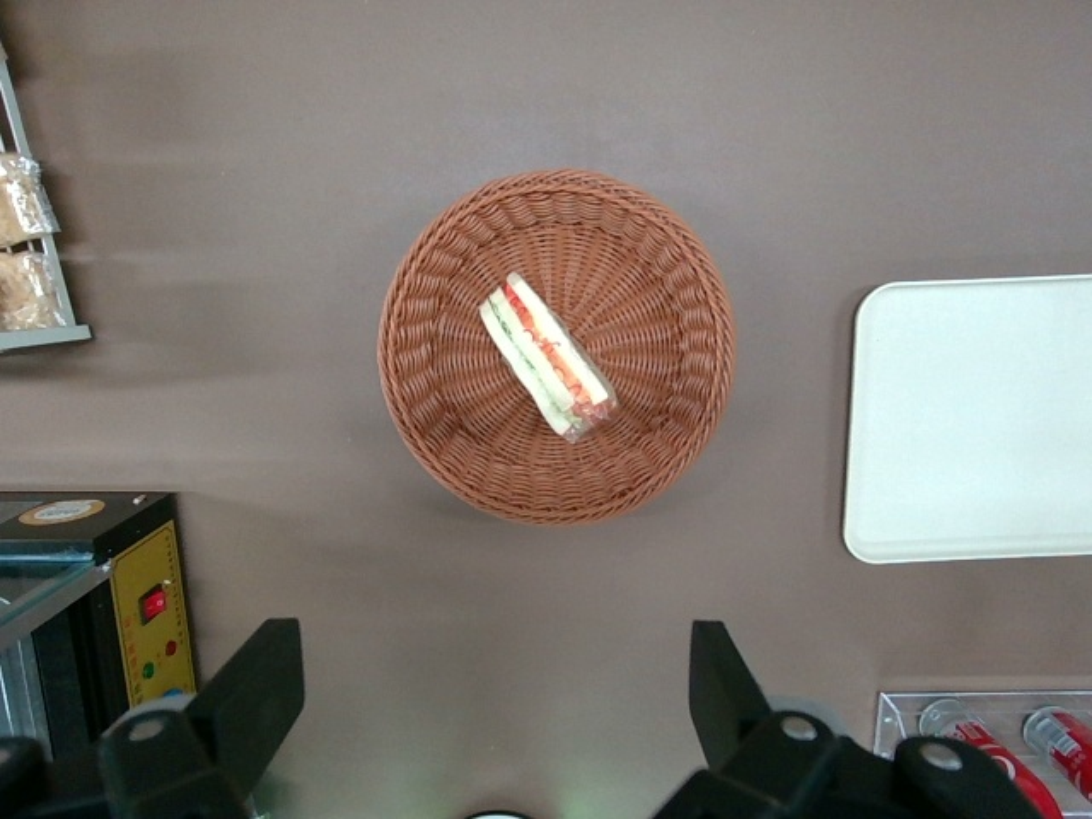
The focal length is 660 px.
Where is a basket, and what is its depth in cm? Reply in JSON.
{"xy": [662, 299], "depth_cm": 57.5}
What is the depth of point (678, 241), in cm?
52.0
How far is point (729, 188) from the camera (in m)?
0.570
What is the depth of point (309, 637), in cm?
66.4
